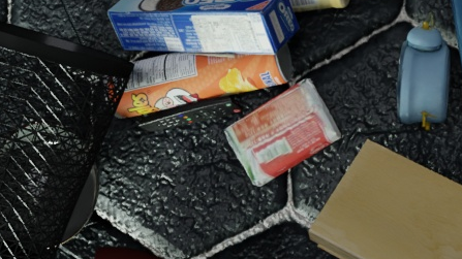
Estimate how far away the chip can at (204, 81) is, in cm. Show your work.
Edges: (122, 94), (291, 56)
Actual span parallel to the image plane ≈ 19.9 cm
Apparent span = √((291 − 122)² + (94 − 56)²) = 173 px
Focal length ≈ 950 px
Depth = focal length × actual span / apparent span = 950 × 19.9 / 173 = 109.3 cm
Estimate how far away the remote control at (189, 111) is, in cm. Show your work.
Edges: (137, 125), (236, 104)
Actual span parallel to the image plane ≈ 11.7 cm
Apparent span = √((236 − 137)² + (125 − 104)²) = 101 px
Depth = focal length × actual span / apparent span = 950 × 11.7 / 101 = 110.0 cm
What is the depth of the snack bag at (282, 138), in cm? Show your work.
Edges: (238, 161), (326, 107)
Actual span parallel to the image plane ≈ 11.6 cm
Apparent span = √((326 − 238)² + (161 − 107)²) = 103 px
Depth = focal length × actual span / apparent span = 950 × 11.6 / 103 = 107.0 cm
